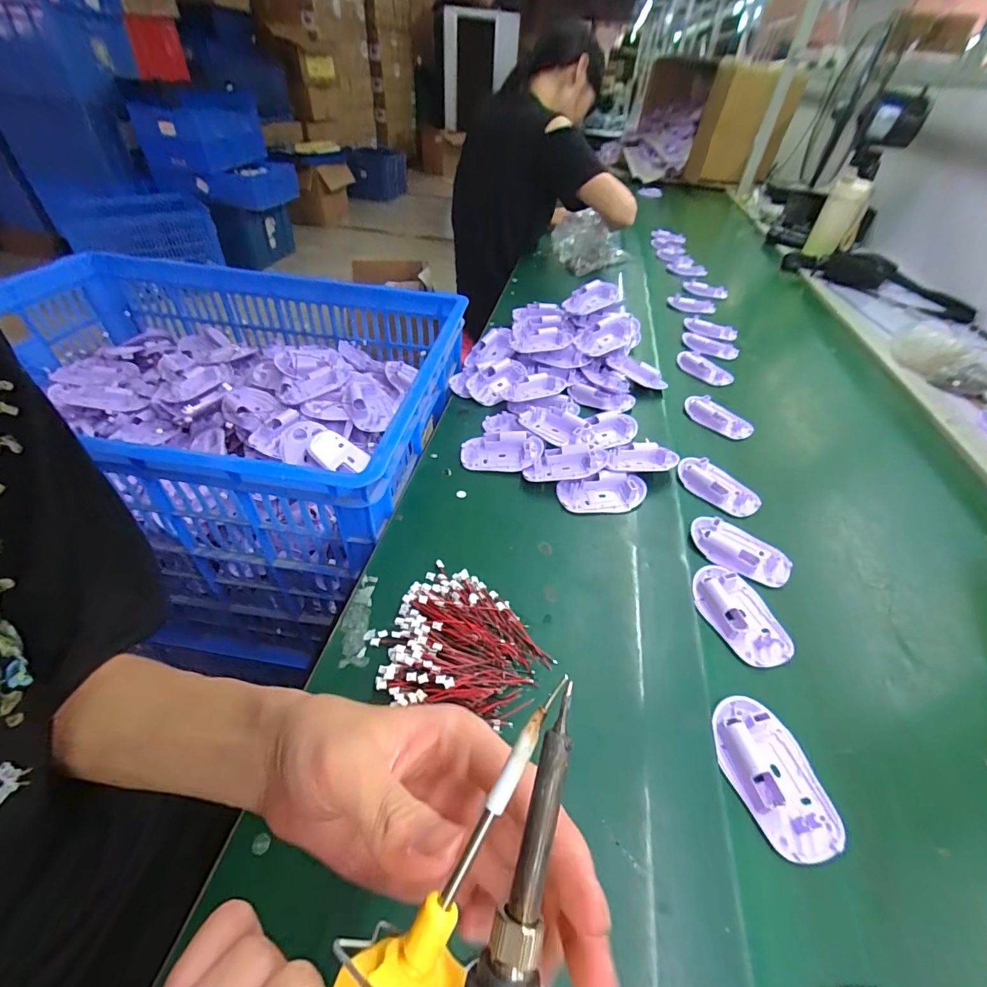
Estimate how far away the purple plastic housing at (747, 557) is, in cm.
45.9
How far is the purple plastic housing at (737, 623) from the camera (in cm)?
40.3
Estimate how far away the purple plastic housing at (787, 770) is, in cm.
31.1
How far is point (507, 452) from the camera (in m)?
0.536
